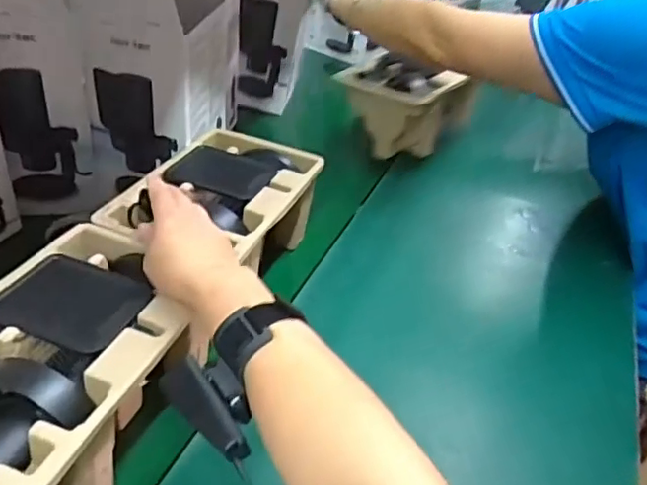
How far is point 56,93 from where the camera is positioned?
634mm

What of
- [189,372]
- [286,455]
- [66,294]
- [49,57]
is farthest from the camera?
[49,57]

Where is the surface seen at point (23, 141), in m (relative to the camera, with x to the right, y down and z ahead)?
(-0.326, -0.110, 0.655)

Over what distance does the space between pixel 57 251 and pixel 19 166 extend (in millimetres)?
220

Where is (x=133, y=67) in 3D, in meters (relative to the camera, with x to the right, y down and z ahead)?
(-0.198, -0.183, 0.625)

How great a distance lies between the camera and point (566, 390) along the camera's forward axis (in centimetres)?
56.0

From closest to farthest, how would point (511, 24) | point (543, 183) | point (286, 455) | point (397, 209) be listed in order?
point (286, 455), point (511, 24), point (397, 209), point (543, 183)

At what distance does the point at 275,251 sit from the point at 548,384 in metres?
0.33

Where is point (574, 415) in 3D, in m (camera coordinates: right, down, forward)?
(0.229, 0.158, 0.537)

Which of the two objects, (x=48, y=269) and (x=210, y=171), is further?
(x=210, y=171)

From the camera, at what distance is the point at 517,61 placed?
27.25 inches

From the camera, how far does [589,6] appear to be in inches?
25.55

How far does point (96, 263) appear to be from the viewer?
49.4cm

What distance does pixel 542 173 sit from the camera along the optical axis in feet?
3.22

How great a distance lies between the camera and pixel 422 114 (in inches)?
32.22

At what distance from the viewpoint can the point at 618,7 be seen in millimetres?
639

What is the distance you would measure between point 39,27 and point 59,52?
29 mm

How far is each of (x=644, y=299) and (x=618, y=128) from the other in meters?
0.23

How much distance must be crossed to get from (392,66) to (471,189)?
0.721 feet

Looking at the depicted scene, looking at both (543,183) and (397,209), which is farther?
(543,183)

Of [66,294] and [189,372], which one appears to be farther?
[66,294]

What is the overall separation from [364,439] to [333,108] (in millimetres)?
1053

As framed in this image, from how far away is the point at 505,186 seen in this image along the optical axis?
0.93 metres
